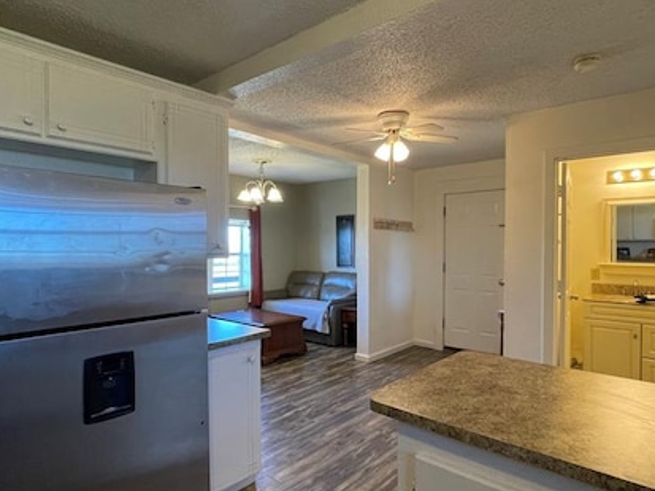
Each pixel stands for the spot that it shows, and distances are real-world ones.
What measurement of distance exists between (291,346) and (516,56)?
3.94 metres

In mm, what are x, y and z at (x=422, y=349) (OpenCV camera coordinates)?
(1250, 1350, 5281)

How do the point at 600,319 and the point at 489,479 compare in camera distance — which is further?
the point at 600,319

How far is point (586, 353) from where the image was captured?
3630mm

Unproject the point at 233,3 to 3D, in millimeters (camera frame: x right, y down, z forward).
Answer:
(-375, -985, 1724)

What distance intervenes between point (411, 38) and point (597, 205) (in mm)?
3166

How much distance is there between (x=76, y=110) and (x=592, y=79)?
2.69m

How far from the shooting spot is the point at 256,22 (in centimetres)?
188

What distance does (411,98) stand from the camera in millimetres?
2723

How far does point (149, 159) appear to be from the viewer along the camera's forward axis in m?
2.12

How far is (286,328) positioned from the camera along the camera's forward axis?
500cm

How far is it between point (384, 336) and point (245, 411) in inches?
115

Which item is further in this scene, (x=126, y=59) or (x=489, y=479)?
(x=126, y=59)

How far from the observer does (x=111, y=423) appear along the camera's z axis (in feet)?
5.22

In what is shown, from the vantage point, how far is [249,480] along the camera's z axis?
234cm

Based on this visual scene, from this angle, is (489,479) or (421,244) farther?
(421,244)

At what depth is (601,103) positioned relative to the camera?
2.62 metres

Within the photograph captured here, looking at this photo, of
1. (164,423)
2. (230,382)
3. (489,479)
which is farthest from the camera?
(230,382)

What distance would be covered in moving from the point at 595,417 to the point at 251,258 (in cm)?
565

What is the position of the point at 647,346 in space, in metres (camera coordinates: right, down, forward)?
(2.65, 0.83, 3.27)

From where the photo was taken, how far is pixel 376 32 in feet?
5.73

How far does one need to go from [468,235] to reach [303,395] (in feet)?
9.13

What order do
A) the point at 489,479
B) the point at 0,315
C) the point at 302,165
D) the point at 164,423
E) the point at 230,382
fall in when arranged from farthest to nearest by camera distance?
the point at 302,165
the point at 230,382
the point at 164,423
the point at 0,315
the point at 489,479
